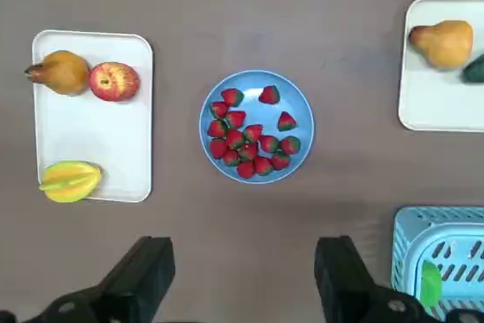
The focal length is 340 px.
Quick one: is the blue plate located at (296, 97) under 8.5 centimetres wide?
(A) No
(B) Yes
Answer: A
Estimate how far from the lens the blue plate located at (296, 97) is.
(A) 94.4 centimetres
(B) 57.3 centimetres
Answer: B
